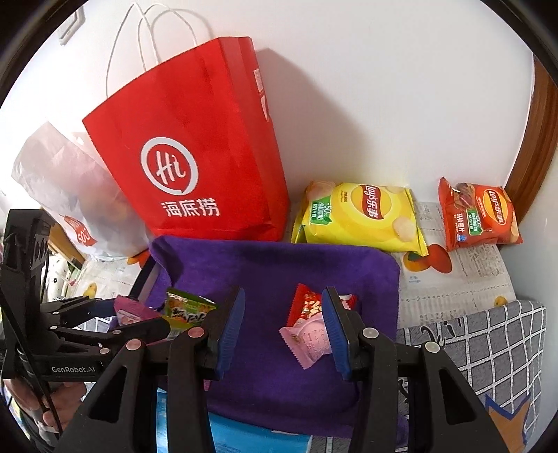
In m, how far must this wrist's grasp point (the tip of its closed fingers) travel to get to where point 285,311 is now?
0.121

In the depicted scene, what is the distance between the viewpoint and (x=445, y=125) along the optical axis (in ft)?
0.714

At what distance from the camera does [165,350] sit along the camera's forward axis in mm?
66

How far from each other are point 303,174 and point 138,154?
0.243 metres

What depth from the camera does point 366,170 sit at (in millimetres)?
310

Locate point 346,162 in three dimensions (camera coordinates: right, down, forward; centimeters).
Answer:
(9.6, -11.5, 30.5)

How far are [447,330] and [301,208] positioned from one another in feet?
0.836

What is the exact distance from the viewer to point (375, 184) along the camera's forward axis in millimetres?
326

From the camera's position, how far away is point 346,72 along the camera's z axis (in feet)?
0.659

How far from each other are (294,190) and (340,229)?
122 mm

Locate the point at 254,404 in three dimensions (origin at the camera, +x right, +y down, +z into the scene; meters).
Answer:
(-0.030, 0.172, 0.172)

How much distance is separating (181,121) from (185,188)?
9.0cm

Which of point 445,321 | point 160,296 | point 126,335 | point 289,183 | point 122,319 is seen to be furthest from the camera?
point 289,183

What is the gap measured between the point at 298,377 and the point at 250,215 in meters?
0.192

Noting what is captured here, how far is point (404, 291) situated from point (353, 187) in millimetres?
163

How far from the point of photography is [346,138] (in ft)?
0.904

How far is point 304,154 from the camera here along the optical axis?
30.5cm

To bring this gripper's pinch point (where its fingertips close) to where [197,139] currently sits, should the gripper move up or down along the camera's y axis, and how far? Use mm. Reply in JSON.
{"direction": "up", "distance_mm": 134}

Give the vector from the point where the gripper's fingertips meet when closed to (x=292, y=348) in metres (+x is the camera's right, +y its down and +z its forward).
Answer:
(0.007, 0.074, 0.064)

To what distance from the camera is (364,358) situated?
6.8 cm

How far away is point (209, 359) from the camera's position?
0.064m

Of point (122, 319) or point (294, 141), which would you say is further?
point (294, 141)

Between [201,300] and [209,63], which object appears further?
[201,300]

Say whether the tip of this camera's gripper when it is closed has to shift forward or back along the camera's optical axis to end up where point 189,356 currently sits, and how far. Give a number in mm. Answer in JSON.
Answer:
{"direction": "back", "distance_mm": 69}

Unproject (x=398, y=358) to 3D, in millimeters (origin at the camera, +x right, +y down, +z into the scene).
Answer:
(44, 47, 65)

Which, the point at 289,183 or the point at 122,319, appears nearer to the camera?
the point at 122,319

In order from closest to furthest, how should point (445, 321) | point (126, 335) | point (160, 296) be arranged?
point (126, 335) < point (445, 321) < point (160, 296)
